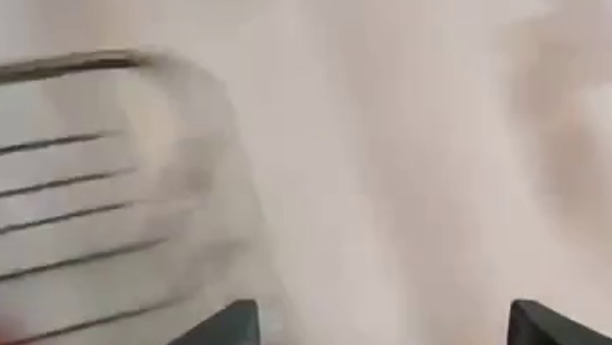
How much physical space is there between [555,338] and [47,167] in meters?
0.238

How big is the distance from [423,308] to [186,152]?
0.431 ft

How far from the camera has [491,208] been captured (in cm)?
28.3

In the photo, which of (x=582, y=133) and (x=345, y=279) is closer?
(x=345, y=279)

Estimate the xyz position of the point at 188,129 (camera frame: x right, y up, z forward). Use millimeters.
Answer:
(-54, 19, 277)

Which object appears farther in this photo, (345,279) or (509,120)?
(509,120)

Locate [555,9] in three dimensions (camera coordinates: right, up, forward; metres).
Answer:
(0.138, 0.089, 0.323)

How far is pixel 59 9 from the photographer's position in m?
0.287

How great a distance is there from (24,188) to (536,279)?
0.240 m

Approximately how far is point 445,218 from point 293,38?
11.7cm

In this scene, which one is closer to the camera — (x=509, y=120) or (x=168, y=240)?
(x=168, y=240)

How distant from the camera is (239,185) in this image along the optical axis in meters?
0.272

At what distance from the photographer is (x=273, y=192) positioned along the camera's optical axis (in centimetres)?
27.3

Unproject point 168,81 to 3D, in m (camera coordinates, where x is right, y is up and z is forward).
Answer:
(-0.064, 0.042, 0.283)

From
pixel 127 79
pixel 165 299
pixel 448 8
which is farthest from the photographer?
pixel 448 8

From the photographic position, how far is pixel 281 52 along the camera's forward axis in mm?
295

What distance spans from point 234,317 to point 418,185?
0.199 metres

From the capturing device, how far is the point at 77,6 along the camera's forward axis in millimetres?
289

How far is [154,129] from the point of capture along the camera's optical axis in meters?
0.275

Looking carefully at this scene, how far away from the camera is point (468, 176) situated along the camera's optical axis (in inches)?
11.30

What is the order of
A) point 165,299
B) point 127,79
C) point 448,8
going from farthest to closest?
point 448,8 → point 127,79 → point 165,299

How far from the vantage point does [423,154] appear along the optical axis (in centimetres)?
28.8

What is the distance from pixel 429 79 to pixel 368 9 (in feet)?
0.157
